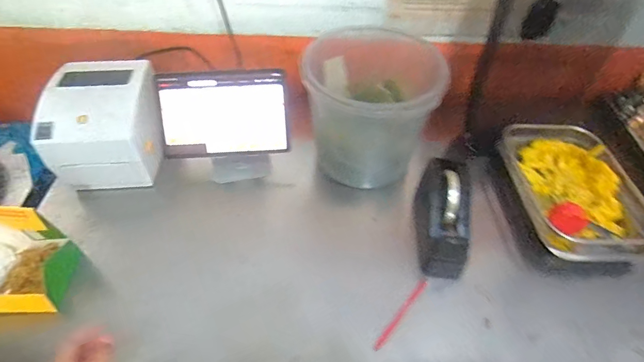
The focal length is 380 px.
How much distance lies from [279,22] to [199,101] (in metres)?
0.275

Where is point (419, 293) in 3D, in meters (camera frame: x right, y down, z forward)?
(0.161, 0.185, 0.619)

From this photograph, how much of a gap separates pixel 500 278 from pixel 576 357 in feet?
0.488

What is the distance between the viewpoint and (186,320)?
2.440ft

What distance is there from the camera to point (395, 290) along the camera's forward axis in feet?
2.082

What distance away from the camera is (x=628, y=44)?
3.138ft

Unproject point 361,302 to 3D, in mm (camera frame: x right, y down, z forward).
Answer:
(68, 208, 643)

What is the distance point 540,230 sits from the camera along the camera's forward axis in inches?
24.88

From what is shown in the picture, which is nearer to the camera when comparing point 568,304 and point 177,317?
point 568,304

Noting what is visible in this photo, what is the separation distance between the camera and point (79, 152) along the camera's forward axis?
0.658 metres

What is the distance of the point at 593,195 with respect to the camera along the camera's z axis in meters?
0.689

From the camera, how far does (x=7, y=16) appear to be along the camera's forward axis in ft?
2.868

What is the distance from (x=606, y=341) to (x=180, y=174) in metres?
0.809

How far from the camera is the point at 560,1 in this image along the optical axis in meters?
0.763

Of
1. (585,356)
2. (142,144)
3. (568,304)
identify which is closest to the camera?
(585,356)

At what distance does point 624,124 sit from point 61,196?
3.778 feet

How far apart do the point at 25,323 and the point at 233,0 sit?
721mm

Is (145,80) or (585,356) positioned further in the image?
(145,80)

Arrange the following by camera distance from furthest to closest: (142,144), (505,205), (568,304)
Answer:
(505,205) → (142,144) → (568,304)

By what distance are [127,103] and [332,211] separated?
0.440 m

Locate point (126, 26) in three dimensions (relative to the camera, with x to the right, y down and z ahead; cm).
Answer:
(-44.1, -34.9, 84.9)

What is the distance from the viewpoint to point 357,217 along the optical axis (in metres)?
0.747

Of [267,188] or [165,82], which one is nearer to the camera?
[165,82]
